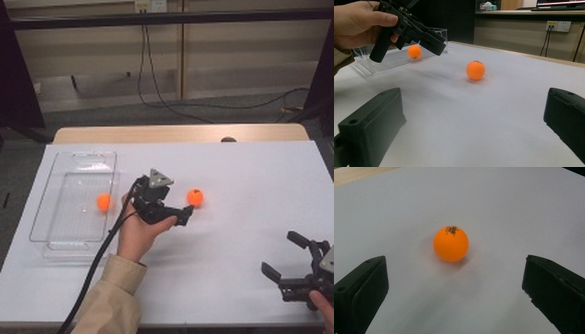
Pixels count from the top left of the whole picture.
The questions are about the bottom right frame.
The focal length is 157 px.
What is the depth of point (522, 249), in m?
0.21
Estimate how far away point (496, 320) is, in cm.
15.2
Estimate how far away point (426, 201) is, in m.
0.25
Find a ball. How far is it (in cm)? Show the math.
Location: (450, 244)
Endpoints: (450, 226), (450, 262)
Size in the image = 262 - 226 = 36 px
Physical size ≈ 3.9 cm
Depth = focal length * physical size / size in the image = 157 * 3.9 / 36 = 17.0 cm
